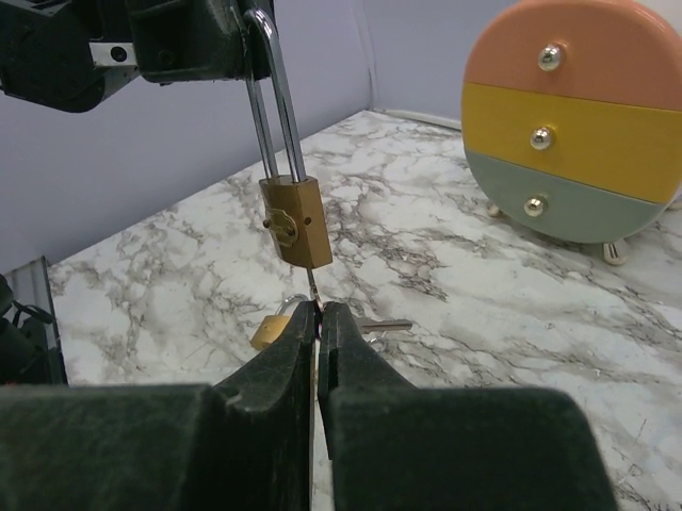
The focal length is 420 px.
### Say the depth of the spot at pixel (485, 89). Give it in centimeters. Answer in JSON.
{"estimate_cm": 43.7}

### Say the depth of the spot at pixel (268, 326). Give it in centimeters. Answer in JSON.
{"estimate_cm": 45.6}

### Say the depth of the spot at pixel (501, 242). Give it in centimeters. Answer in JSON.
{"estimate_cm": 50.4}

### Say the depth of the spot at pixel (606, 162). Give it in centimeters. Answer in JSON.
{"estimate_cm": 37.0}

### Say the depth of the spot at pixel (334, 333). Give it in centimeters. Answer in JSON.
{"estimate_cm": 10.9}

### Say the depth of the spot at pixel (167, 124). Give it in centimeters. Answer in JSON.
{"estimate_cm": 76.1}

